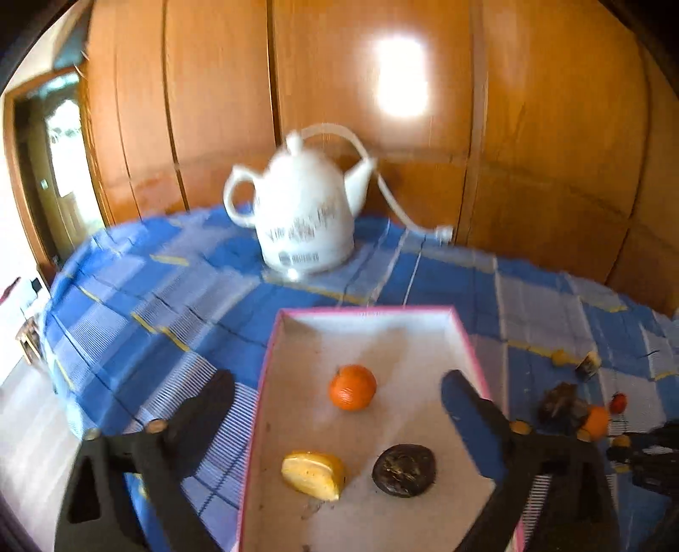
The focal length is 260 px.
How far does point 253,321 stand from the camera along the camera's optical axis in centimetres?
30.9

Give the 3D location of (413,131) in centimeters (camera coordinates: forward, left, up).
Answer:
(37.4, -13.2, 28.6)

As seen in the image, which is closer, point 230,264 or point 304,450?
point 304,450

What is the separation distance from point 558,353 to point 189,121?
0.895m

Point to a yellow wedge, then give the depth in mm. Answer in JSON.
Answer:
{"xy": [313, 474], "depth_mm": 146}

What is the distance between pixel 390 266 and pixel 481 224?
214mm

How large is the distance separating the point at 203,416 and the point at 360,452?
149 mm

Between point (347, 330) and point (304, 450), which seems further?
point (347, 330)

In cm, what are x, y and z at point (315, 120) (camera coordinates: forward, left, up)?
(42.0, 4.2, 33.9)

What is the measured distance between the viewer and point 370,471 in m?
0.168

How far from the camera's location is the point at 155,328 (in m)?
0.289

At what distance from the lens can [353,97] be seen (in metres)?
0.368

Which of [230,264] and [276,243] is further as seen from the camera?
[230,264]

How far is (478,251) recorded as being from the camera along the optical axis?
431 mm

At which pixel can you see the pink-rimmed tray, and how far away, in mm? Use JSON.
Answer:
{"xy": [374, 316], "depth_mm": 272}

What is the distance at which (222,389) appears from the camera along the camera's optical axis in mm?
92

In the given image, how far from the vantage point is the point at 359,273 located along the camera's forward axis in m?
0.380

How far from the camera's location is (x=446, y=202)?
43.0 cm

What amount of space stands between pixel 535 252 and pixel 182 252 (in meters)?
0.720
